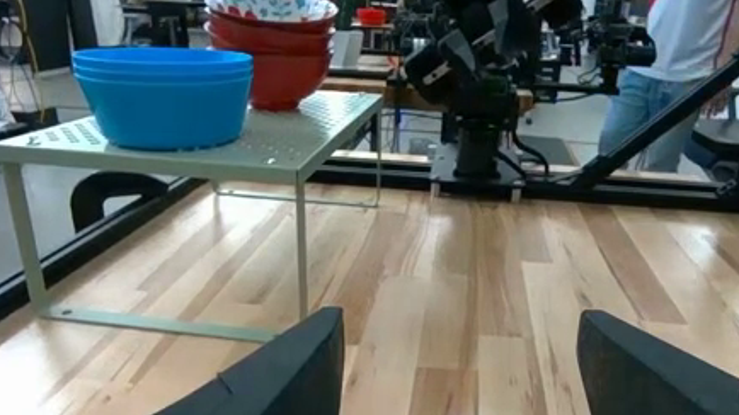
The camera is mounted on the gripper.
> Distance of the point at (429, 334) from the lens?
427 mm.
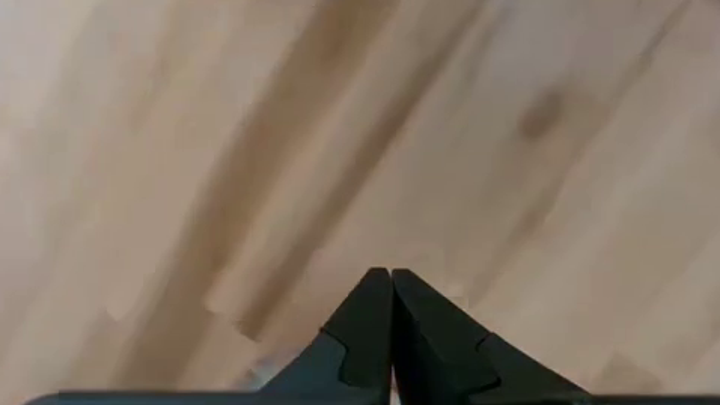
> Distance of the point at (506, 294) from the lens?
318 mm.
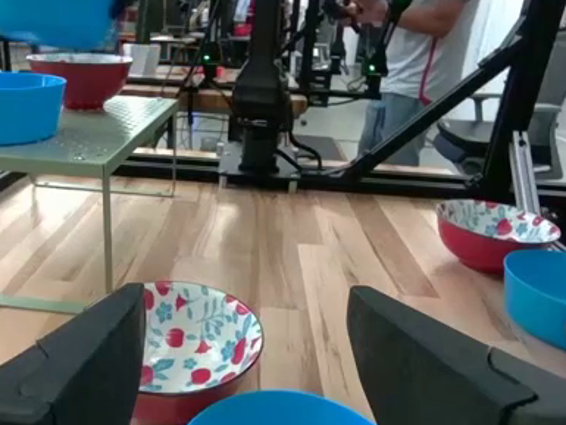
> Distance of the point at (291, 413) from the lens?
265 mm.
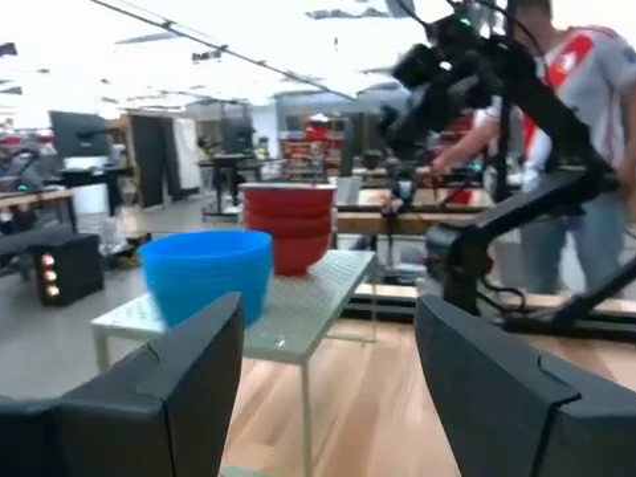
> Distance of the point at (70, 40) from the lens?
4301 mm.
